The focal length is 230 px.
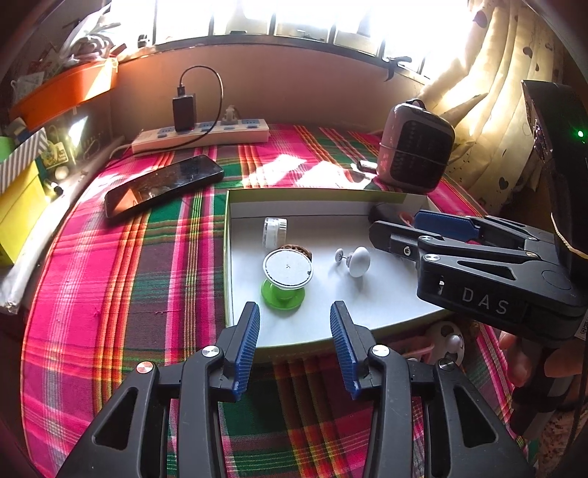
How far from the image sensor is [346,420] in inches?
4.52

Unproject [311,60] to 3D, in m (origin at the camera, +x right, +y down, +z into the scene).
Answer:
(0.040, -0.434, 0.385)

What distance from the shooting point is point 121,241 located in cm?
18.4

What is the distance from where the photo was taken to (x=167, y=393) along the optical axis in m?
0.061

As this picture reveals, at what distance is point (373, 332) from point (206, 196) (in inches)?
8.75

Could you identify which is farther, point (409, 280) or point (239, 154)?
point (239, 154)

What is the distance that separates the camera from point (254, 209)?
219 millimetres

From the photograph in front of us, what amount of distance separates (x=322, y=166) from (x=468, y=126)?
538 mm

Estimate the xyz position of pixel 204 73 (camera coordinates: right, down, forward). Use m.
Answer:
(-0.199, -0.395, 0.362)

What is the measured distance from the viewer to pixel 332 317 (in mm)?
113

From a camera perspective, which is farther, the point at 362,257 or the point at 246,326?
the point at 362,257

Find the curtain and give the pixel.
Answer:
(495, 110)

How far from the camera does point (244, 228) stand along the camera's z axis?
0.215m

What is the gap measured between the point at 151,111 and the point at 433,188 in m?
0.616

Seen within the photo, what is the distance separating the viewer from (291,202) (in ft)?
0.732

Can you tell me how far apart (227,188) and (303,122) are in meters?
0.355

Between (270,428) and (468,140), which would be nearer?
(270,428)

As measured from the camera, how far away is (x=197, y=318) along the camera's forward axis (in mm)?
151
